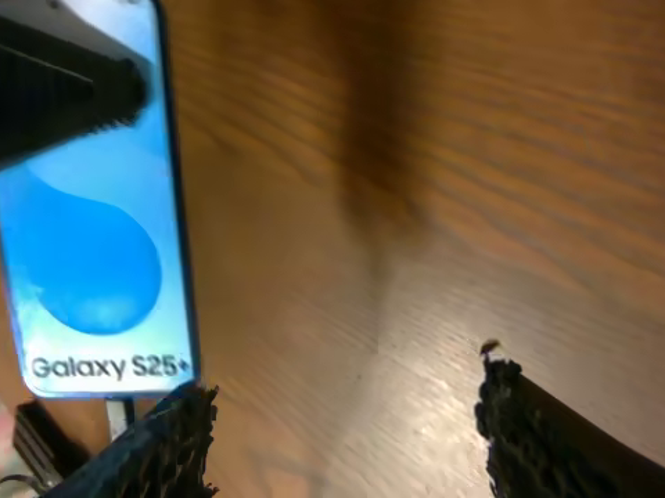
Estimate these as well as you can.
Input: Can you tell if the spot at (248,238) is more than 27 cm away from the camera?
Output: Yes
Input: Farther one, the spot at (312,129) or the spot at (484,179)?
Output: The spot at (312,129) is further.
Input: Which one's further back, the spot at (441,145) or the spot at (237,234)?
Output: The spot at (237,234) lies farther out.
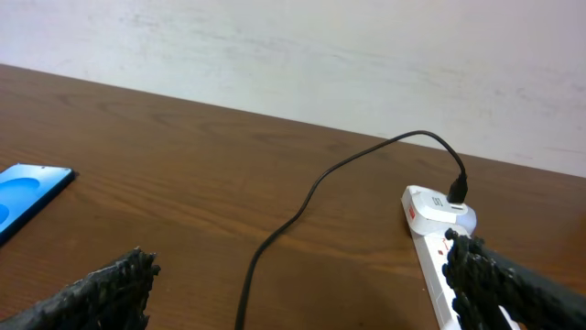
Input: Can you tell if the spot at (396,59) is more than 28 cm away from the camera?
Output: Yes
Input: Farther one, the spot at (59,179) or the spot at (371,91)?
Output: The spot at (371,91) is further.
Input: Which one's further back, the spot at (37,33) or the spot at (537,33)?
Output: The spot at (37,33) lies farther out.
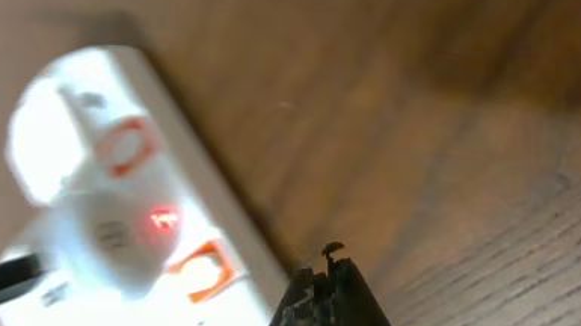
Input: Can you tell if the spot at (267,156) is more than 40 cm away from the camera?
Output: No
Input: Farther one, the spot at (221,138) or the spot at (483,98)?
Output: The spot at (221,138) is further.
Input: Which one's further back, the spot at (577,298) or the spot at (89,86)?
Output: The spot at (89,86) lies farther out.
